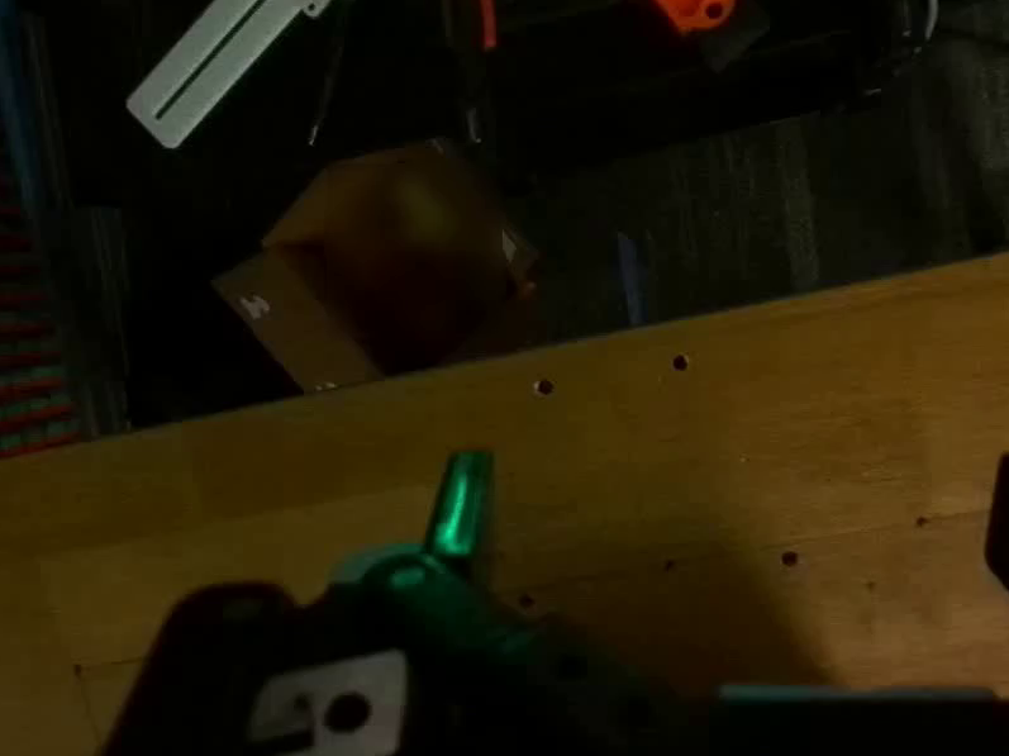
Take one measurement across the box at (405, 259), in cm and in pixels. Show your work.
Actual span ≈ 42.8 cm
Edge pixels: (226, 299), (518, 235)
Span in pixels = sqrt((518 - 226)^2 + (299 - 235)^2) = 299 px
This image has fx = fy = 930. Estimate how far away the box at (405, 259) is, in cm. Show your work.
Distance from the camera = focal length * actual span / span in pixels = 930 * 42.8 / 299 = 133.1 cm
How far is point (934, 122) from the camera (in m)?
1.431
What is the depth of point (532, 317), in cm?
141.7
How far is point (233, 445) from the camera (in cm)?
58.0
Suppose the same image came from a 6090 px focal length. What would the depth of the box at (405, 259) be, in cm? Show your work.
Distance from the camera = focal length * actual span / span in pixels = 6090 * 42.8 / 299 = 871.7 cm
